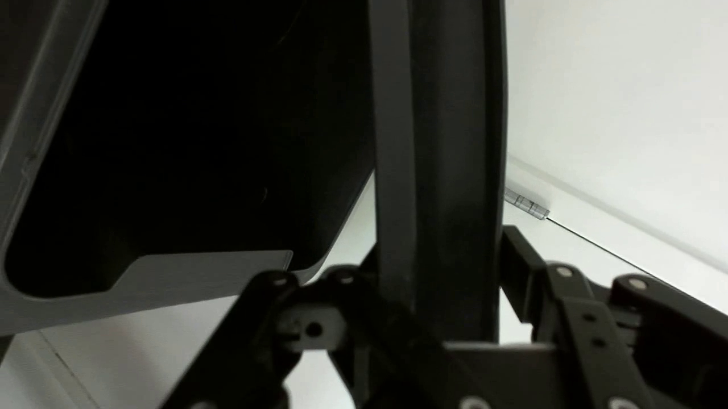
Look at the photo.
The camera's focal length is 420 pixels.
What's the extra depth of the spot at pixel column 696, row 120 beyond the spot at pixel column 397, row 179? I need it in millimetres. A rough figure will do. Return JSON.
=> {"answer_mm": 475}
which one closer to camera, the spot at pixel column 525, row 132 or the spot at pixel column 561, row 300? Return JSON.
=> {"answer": "spot at pixel column 561, row 300"}
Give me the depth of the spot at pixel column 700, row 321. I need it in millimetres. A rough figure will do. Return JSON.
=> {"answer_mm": 101}
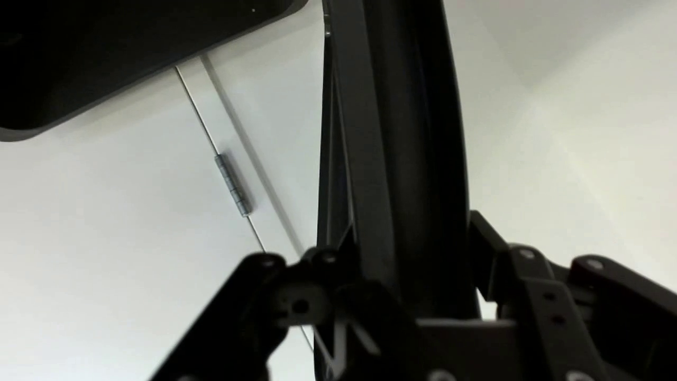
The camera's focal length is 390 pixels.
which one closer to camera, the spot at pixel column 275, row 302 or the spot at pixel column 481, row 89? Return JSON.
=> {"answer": "spot at pixel column 275, row 302"}
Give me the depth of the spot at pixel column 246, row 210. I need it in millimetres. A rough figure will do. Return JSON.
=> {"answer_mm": 715}
